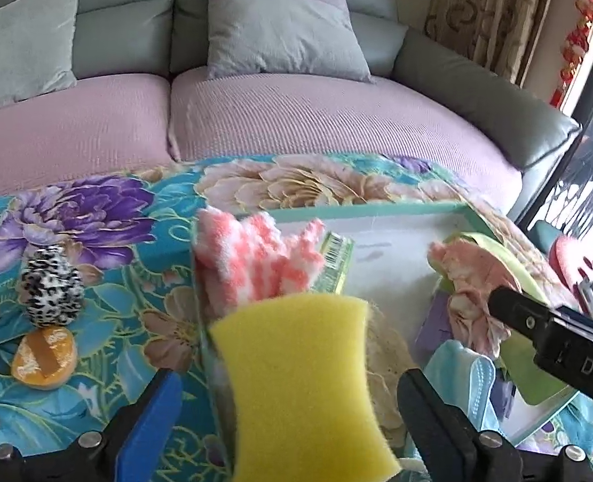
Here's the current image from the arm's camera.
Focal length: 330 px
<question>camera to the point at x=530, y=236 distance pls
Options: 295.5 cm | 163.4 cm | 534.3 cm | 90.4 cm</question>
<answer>90.4 cm</answer>
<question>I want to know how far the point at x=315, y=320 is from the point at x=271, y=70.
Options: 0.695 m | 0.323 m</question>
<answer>0.695 m</answer>
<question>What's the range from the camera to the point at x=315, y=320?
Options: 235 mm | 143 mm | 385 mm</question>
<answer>143 mm</answer>
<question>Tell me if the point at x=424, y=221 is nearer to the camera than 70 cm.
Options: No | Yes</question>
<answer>Yes</answer>
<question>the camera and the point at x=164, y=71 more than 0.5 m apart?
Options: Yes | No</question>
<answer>Yes</answer>
